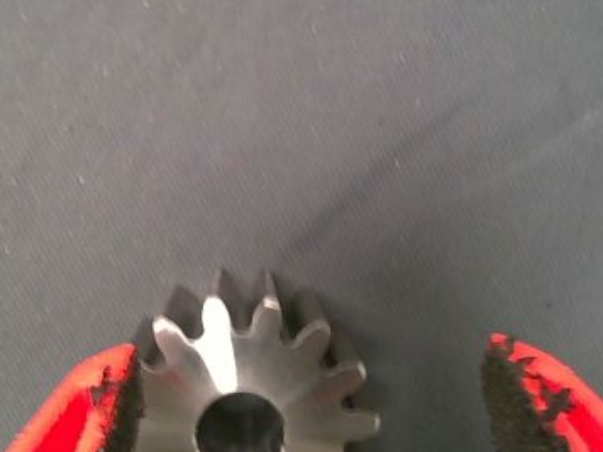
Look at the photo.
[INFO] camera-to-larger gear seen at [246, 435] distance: 13 cm
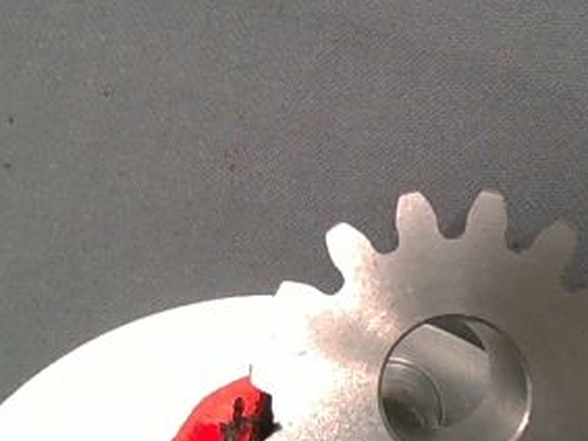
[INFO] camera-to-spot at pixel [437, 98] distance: 14 cm
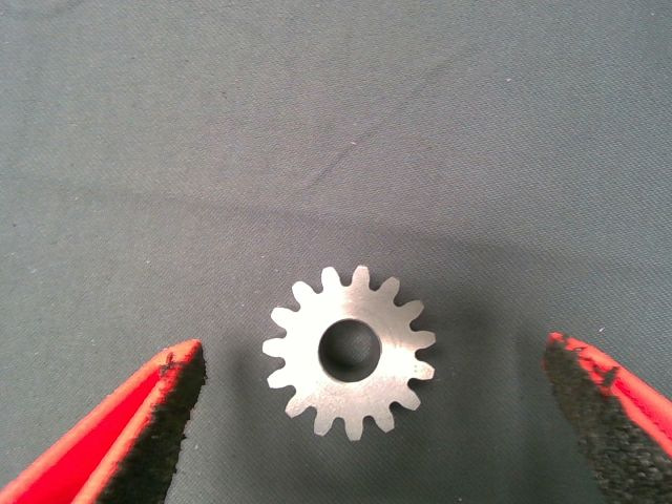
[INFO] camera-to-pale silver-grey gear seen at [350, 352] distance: 12 cm
